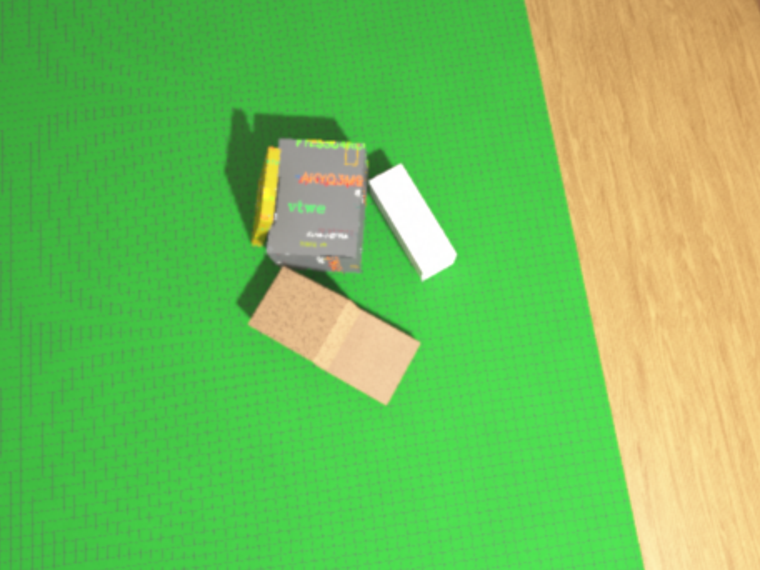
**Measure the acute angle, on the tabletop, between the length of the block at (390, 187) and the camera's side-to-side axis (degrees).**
61

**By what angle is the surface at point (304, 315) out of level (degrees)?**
16

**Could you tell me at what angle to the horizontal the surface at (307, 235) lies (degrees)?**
0

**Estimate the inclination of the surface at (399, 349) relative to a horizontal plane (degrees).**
0

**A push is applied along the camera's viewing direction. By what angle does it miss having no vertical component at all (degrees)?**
79

